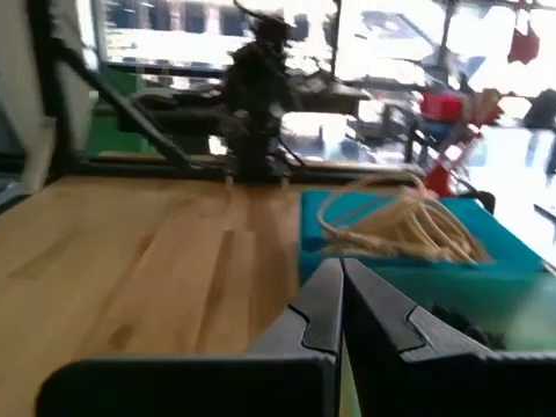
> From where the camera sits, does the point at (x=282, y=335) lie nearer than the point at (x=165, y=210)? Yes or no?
Yes.
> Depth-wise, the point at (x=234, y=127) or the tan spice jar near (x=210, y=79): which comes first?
There isn't a tan spice jar in this view.
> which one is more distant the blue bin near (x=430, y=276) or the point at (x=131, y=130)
The point at (x=131, y=130), by depth.
